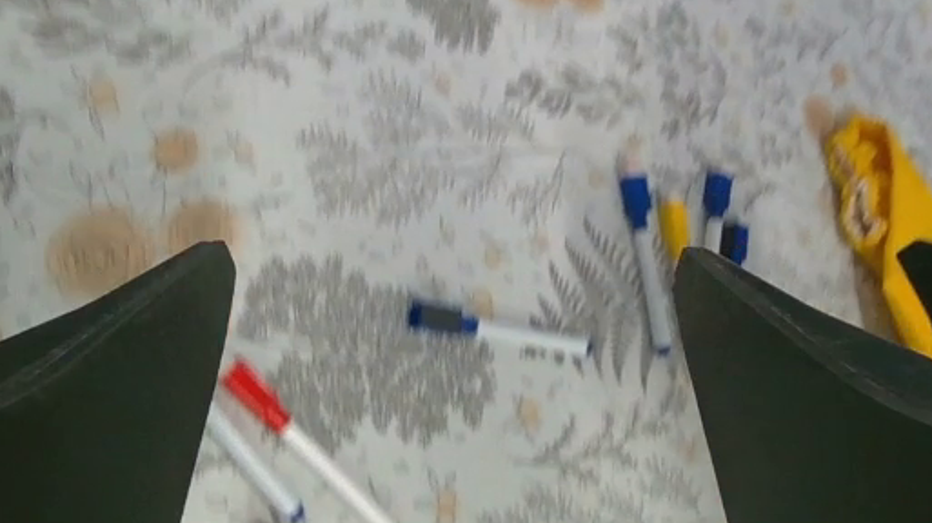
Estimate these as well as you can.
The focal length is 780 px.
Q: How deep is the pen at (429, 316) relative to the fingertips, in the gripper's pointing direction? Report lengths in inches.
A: 4.0
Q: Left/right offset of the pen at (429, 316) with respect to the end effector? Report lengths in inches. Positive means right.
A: -0.7
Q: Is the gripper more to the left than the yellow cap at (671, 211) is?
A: Yep.
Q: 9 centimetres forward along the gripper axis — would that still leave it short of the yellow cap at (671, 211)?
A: Yep.
